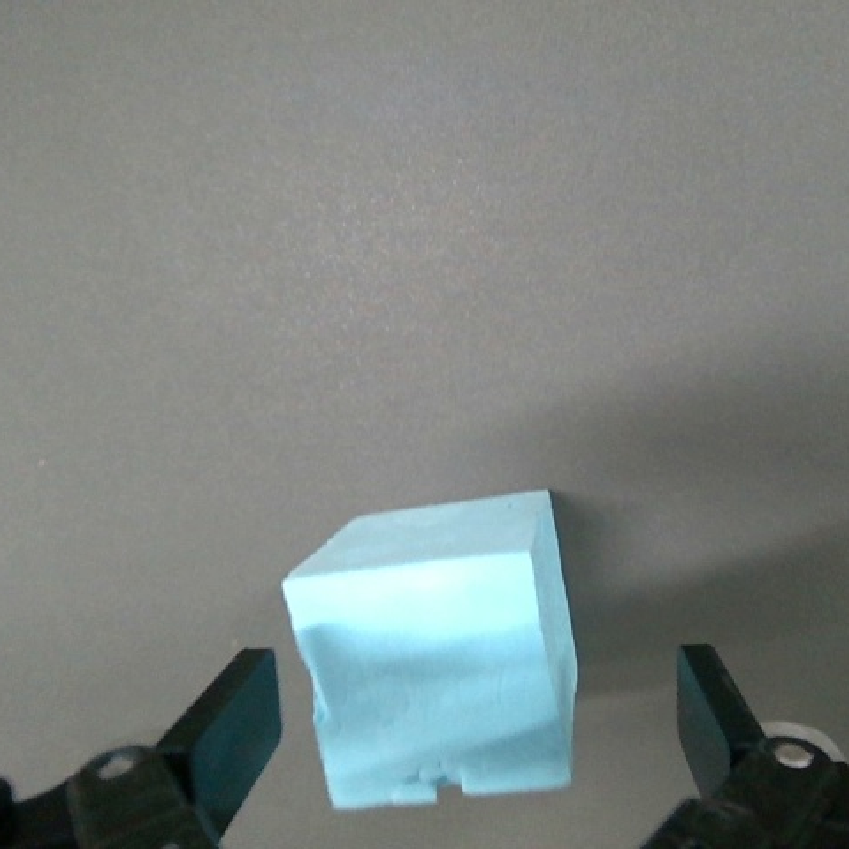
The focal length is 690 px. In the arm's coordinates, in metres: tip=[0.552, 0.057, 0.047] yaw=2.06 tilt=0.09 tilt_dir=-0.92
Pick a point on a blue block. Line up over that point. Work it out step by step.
Blue block: at (439, 662)
Where the gripper would land: (480, 691)
Offset right in the picture ≈ -0.006 m
Offset up in the picture ≈ 0.014 m
Picture right, in the arm's axes = (cos(yaw), sin(yaw)) = (cos(2.06), sin(2.06)) = (-0.470, 0.883)
Picture up, in the arm's axes = (-sin(yaw), cos(yaw)) = (-0.883, -0.470)
Move = offset right * picture right + offset up * picture up = -0.006 * (-0.470, 0.883) + 0.014 * (-0.883, -0.470) = (-0.010, -0.012) m
New position = tip + move = (0.552, 0.057) + (-0.010, -0.012) = (0.542, 0.045) m
Distance to move = sqrt((-0.010)^2 + (-0.012)^2) = 0.016 m
Lined up to begin with (within 0.02 m)? 0.016 < 0.02, so yes
